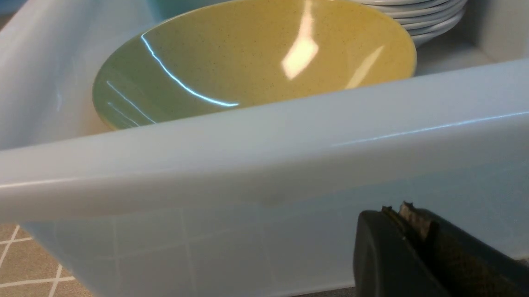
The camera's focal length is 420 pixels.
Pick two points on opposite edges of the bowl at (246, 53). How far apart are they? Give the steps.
Actual size ≈ 21.7 cm
Edge pixels: (95, 79), (400, 25)
Size in the image = √((400 - 95)² + (79 - 25)²) = 310 px
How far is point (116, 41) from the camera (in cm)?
37.8
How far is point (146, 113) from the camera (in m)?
0.306
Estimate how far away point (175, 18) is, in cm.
37.0
